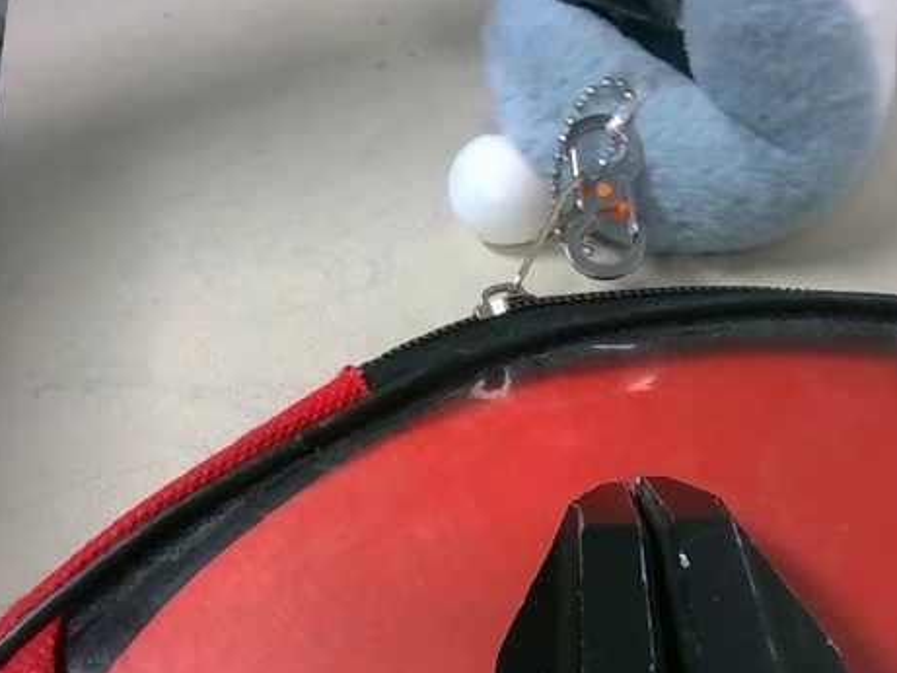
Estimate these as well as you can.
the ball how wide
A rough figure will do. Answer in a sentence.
In reality, the ball is 23 millimetres wide.
